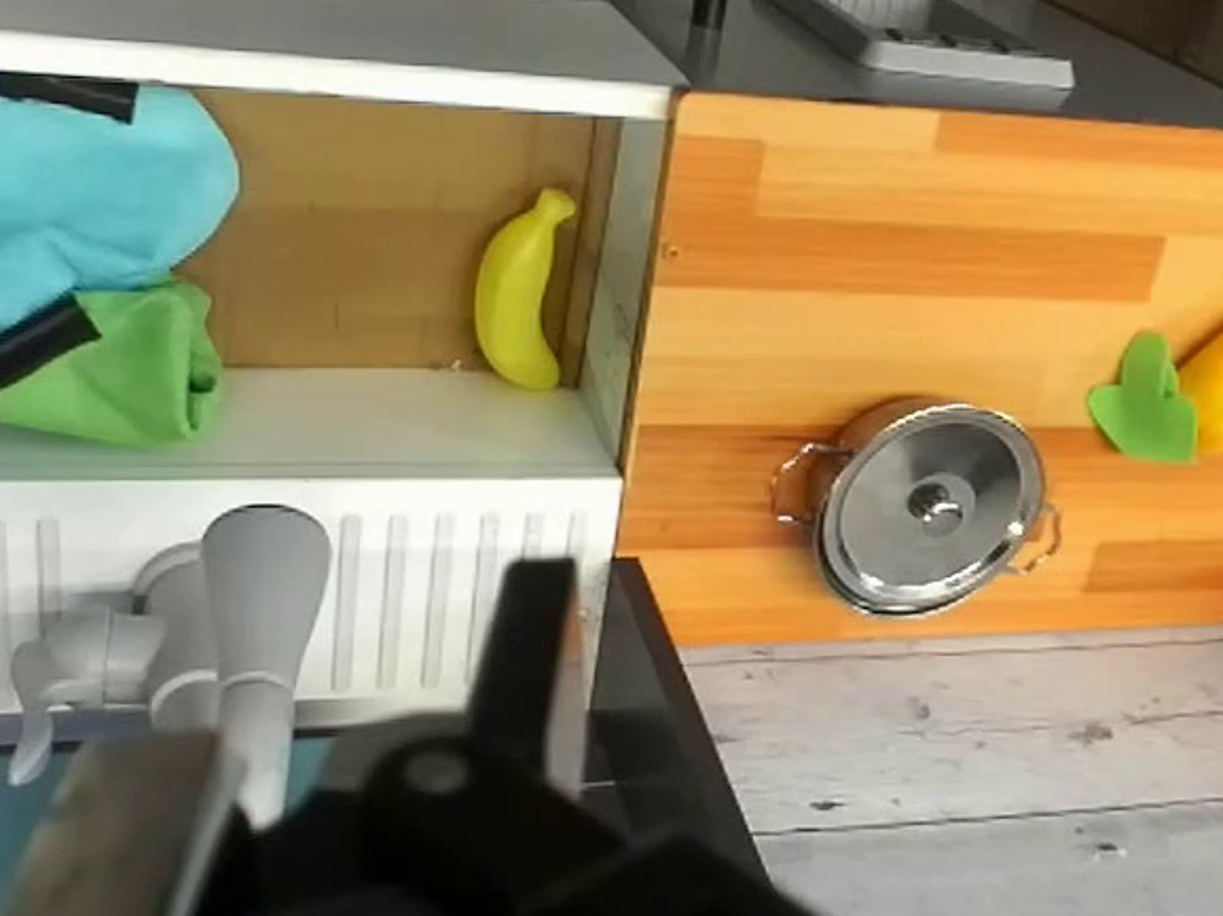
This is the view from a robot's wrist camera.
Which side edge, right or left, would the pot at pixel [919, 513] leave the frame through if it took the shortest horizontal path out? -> right
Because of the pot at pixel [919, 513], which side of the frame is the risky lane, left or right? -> right
